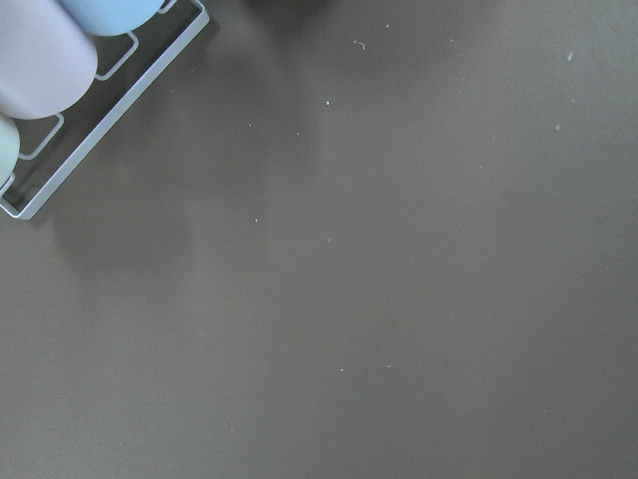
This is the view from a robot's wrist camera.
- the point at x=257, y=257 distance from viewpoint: 368 millimeters.
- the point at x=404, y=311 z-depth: 358 millimeters.
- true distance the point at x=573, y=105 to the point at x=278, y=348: 301 millimeters.
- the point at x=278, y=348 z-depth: 362 millimeters.
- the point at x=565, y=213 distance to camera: 359 millimeters.
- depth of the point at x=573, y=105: 366 millimeters.
